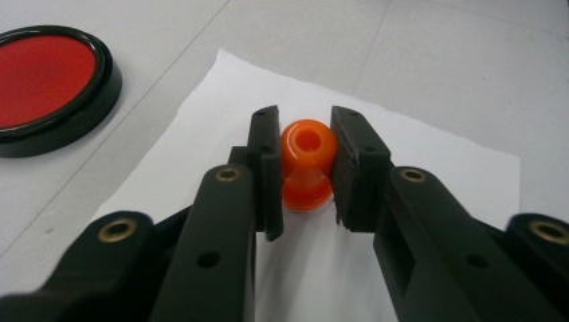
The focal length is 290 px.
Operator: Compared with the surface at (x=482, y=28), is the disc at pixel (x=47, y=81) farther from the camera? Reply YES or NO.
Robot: NO.
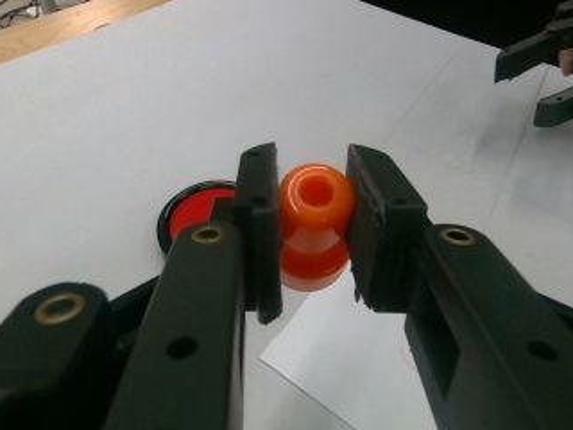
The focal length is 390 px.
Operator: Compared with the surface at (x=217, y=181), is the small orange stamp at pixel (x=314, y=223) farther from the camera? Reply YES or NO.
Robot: NO.
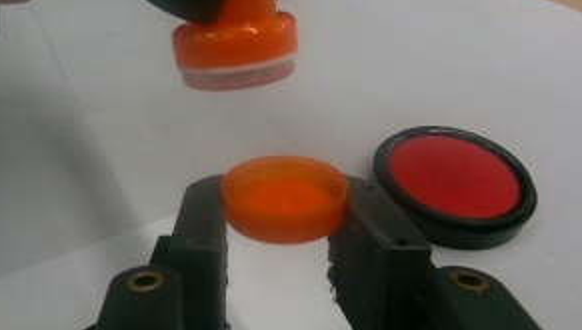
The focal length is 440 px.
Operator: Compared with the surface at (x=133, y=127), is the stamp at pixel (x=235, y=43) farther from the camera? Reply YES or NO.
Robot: NO.
